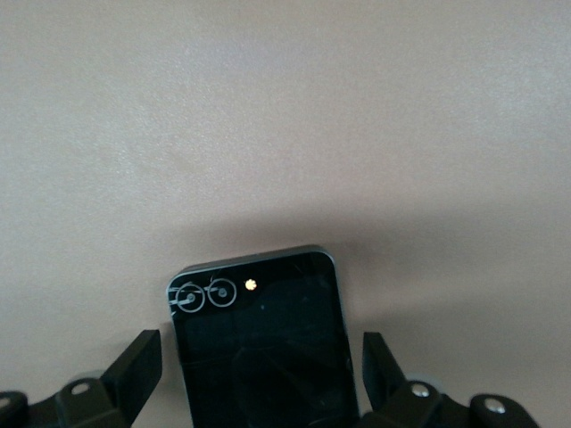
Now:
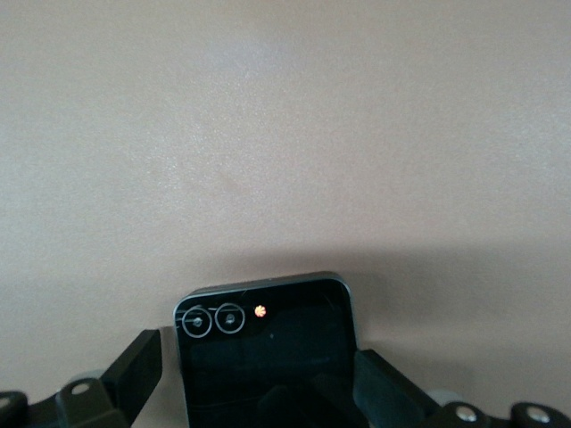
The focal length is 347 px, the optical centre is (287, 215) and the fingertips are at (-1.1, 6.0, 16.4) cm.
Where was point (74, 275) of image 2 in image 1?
[35, 269]
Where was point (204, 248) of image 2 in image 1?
[164, 228]
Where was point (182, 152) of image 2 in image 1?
[130, 135]
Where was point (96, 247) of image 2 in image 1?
[54, 239]
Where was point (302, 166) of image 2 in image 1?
[252, 139]
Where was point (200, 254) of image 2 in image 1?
[161, 235]
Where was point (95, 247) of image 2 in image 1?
[54, 239]
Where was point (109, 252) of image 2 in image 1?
[68, 243]
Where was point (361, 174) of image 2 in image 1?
[309, 142]
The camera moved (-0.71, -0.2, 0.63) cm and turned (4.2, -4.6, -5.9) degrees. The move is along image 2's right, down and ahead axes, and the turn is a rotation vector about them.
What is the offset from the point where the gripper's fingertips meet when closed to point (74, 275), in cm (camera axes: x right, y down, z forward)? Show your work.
Match in image 1: (35, 269)
Lens distortion: small
Without the rotation = (35, 269) rotated by (-4.2, 4.6, 5.9) degrees = (68, 268)
Disparity in y = 268 - 275 = -7 px, too small to triangulate
Depth ≈ 15.6 cm
Right of the camera = (x - centre x) * depth / focal length = (74 - 287) * 15.6 / 347 = -9.6 cm
Down from the camera = (y - centre y) * depth / focal length = (275 - 215) * 15.6 / 347 = 2.7 cm
Offset = (right, down, depth) - fingertips = (-9.6, 2.7, 15.6) - (-1.1, 6.0, 16.4) = (-8.5, -3.3, -0.8) cm
Would the fingertips close on that exact spot? no
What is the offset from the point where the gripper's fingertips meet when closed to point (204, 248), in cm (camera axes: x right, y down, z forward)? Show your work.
Match in image 1: (164, 228)
Lens distortion: small
Without the rotation = (164, 228) rotated by (-4.2, 4.6, 5.9) degrees = (192, 242)
Disparity in x = 192 - 204 = -12 px
Pixels from centre = 192 - 287 = -95 px
Depth = (focal length * move right - pixels from centre * move ahead) / disparity = (347 * (-0.71) - (-95) * 0.63) / (-12) = (-246.37 - (-59.85)) / (-12) = -186.52 / (-12) = 15.5 cm
Right of the camera = (x - centre x) * depth / focal length = (204 - 287) * 15.5 / 347 = -3.7 cm
Down from the camera = (y - centre y) * depth / focal length = (248 - 215) * 15.5 / 347 = 1.5 cm
Offset = (right, down, depth) - fingertips = (-3.7, 1.5, 15.5) - (-1.1, 6.0, 16.4) = (-2.6, -4.5, -0.9) cm
Would the fingertips close on that exact spot? no
